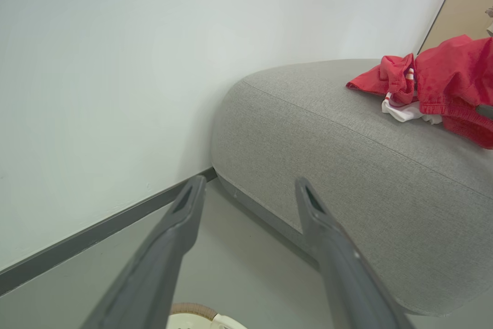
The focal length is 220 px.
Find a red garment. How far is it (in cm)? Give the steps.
Location: (469, 73)
Edge pixels: (432, 113), (467, 36)
Size in the image = √((467 − 432)² + (113 − 36)²) = 85 px
True size ≈ 11.4 cm
Depth = focal length × true size / size in the image = 220 × 11.4 / 85 = 29.5 cm
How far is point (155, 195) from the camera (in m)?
0.527
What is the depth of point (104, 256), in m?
0.431
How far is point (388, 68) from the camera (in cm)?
33.0
